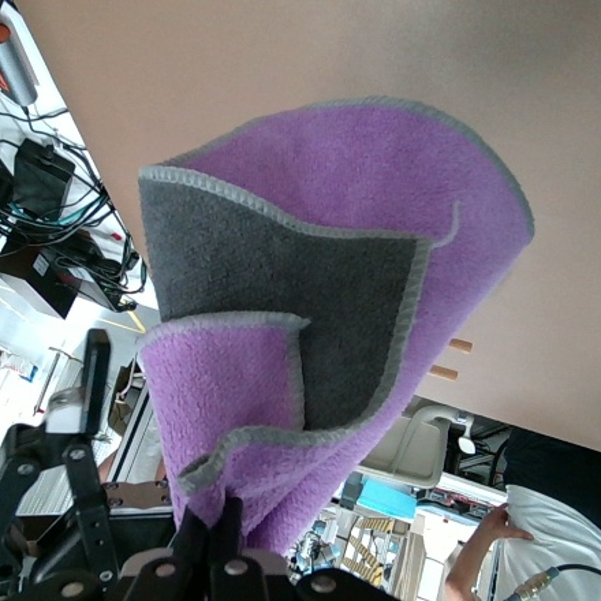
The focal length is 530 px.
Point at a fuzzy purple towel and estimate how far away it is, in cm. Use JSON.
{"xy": [327, 242], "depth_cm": 16.9}
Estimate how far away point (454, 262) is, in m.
0.175
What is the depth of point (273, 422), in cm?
16.3
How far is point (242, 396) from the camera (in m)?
0.160
